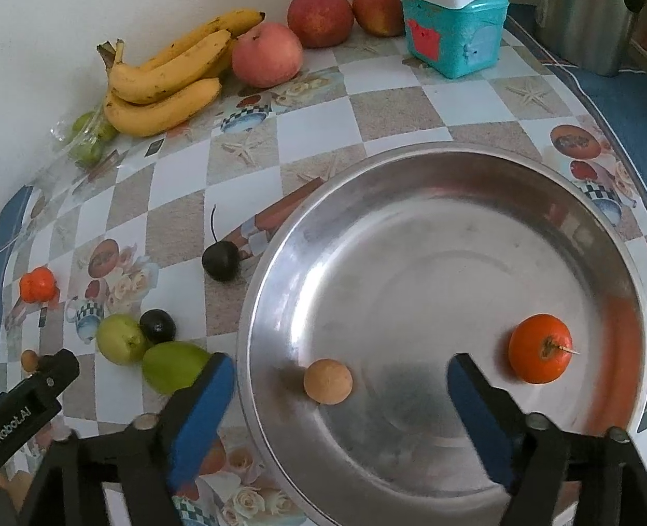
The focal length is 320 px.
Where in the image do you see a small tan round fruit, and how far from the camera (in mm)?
[327,381], 154 mm

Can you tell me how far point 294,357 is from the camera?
17.6 centimetres

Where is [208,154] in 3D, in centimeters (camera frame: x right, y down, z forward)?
(-10.5, -9.9, 26.4)

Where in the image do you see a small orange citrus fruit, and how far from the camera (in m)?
(540, 348), 0.123 m

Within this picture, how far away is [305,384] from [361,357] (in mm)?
36

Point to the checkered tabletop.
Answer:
[392, 119]

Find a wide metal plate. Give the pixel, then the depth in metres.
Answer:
[444,207], 0.190 metres

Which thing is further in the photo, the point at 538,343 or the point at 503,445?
the point at 538,343

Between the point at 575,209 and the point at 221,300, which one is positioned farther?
the point at 221,300

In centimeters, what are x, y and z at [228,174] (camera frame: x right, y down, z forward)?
(-7.9, -7.3, 24.8)

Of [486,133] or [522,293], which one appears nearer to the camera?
[522,293]

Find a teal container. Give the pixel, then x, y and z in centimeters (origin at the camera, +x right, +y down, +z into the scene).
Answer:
[454, 33], at (10.2, -18.6, 19.1)

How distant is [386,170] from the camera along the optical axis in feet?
0.594

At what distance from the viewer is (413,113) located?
0.229 metres

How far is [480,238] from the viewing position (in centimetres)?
18.0

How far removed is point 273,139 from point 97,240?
21.2 centimetres

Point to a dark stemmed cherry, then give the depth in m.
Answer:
(221, 262), 0.200 m

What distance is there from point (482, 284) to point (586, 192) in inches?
4.65

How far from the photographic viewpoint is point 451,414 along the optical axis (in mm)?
149

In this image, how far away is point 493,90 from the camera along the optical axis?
8.82 inches

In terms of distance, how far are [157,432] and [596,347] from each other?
21.5 cm

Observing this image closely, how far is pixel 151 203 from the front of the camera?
0.861 feet

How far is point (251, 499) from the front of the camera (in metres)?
0.153
